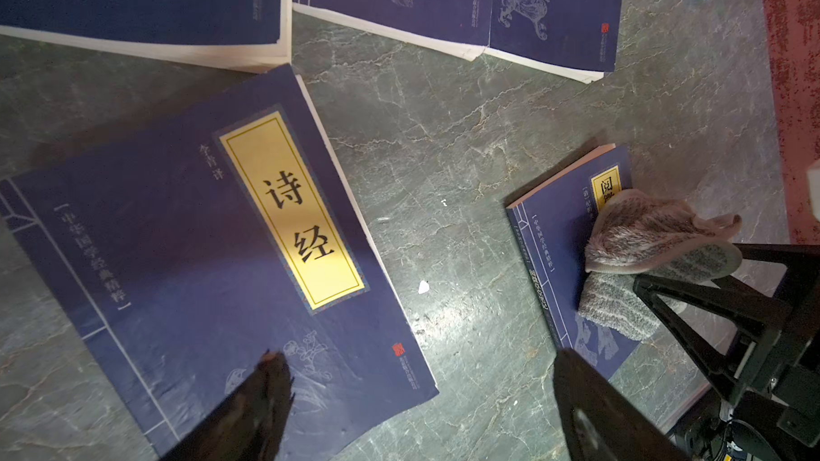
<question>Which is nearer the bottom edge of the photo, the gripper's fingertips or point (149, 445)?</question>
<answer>Point (149, 445)</answer>
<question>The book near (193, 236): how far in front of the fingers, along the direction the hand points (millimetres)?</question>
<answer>54</answer>
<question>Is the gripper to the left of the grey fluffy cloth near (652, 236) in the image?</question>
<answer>Yes</answer>
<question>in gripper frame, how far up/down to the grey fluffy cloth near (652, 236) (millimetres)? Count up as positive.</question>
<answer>-51</answer>
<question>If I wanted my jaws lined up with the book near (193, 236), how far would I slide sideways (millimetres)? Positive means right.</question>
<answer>-106</answer>
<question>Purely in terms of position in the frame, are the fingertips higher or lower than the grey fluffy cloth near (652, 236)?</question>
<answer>Lower</answer>
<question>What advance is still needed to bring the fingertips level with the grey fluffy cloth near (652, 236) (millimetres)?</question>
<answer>141</answer>
